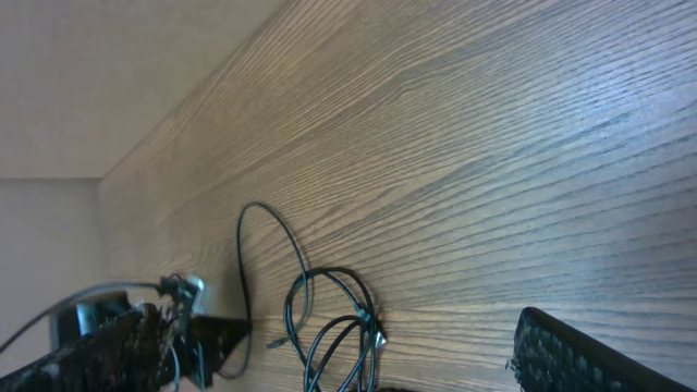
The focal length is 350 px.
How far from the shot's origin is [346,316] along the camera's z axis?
396 millimetres

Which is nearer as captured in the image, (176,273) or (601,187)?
(601,187)

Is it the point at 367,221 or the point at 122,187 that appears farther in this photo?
the point at 122,187

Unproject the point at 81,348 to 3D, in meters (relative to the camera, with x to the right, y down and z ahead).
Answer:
(-0.051, 0.030, 0.068)

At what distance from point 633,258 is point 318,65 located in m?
0.338

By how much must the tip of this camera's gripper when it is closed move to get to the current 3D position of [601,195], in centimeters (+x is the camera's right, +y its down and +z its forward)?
(17.8, -3.4, 14.8)

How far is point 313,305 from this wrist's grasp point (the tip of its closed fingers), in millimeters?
361

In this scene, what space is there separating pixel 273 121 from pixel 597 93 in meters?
0.346

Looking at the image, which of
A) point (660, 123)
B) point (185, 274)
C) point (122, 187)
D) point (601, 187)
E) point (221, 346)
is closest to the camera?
point (660, 123)

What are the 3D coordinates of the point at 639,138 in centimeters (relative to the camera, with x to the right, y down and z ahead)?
(19.1, -3.6, 22.7)

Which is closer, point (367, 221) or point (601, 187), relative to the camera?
point (601, 187)

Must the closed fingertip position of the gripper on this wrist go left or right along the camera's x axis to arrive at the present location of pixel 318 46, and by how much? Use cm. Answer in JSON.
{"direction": "left", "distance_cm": 3.0}

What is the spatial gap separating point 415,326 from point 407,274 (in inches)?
2.00

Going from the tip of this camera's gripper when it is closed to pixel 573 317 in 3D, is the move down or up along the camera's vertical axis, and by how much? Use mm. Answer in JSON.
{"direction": "down", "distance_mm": 56}

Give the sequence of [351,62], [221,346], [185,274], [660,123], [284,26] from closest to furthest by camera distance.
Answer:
[660,123] < [351,62] < [284,26] < [221,346] < [185,274]

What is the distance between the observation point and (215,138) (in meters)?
0.555

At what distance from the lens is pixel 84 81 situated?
497 mm

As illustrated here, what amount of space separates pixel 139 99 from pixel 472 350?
0.604 m

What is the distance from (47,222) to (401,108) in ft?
3.169

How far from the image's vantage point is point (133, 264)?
2.707 feet

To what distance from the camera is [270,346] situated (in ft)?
1.650

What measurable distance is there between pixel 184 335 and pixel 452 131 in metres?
0.393

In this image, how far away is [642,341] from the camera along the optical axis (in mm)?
234

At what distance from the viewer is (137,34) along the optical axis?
427 mm

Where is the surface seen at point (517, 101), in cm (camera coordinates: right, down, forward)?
(13.4, -7.2, 27.2)

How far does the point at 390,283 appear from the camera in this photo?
0.362 m

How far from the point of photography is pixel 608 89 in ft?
0.772
